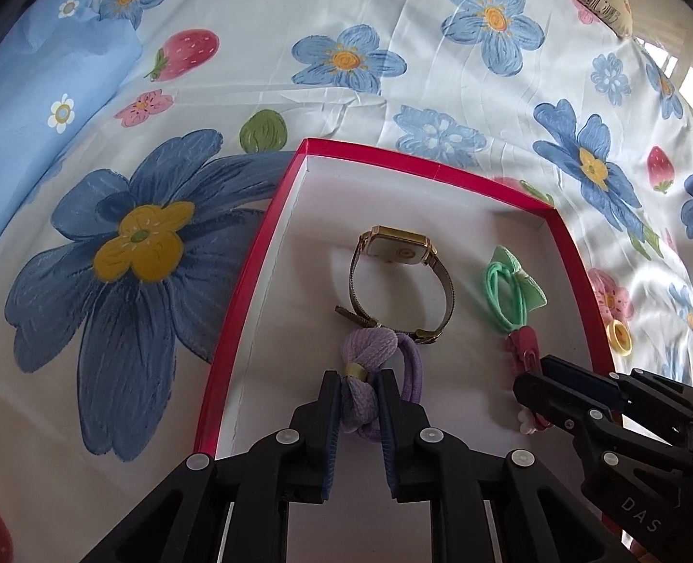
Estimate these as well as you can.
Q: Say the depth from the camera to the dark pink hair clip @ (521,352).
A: 13.7 cm.
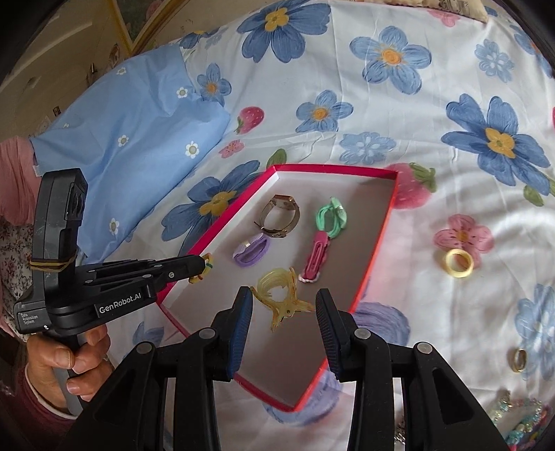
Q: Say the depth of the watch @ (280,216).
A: 29.9 cm.
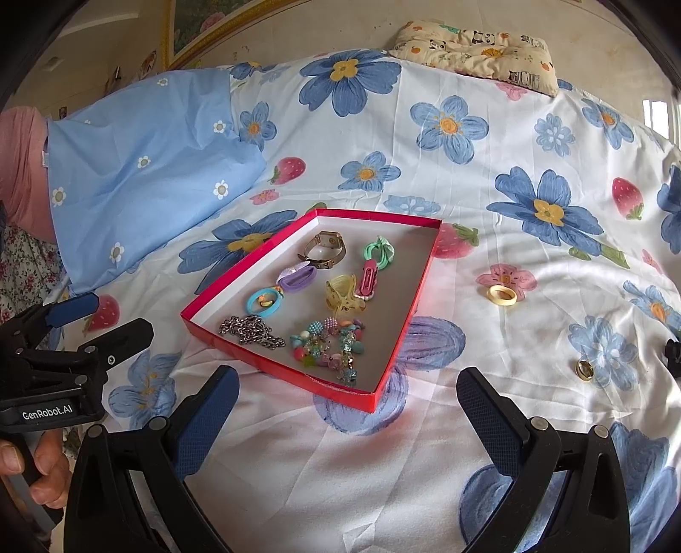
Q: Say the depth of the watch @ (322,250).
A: 36.0 cm.
